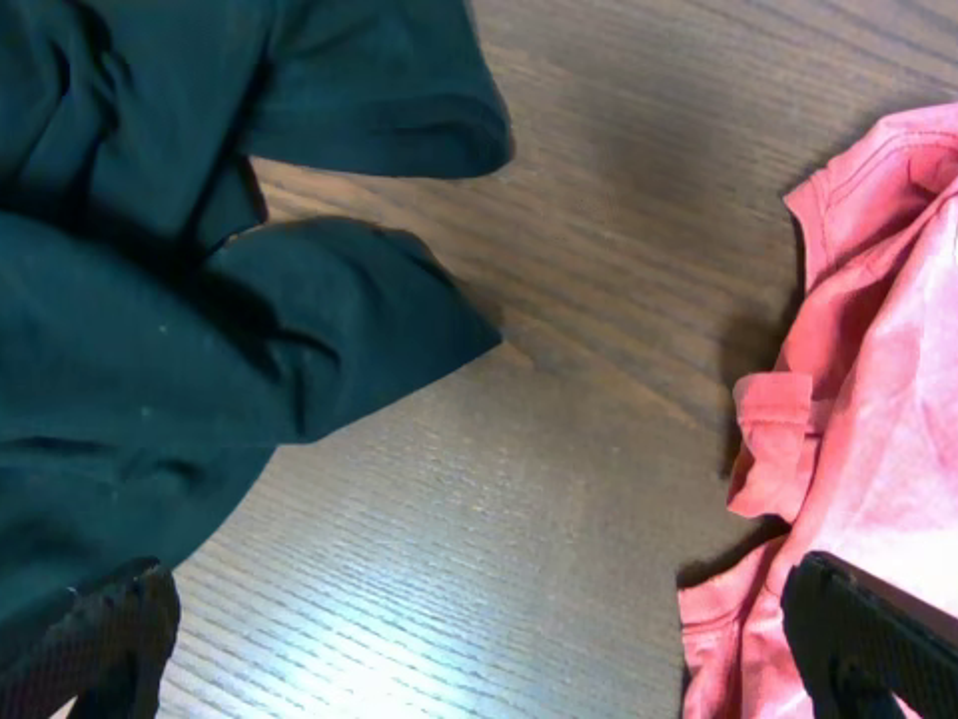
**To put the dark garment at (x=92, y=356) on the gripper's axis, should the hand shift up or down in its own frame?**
down

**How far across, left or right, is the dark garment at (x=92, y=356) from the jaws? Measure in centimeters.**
14.6 centimeters left

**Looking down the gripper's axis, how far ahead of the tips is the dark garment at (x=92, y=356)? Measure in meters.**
roughly 0.147 meters

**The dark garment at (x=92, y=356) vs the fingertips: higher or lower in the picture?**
higher

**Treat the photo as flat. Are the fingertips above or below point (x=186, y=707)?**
above

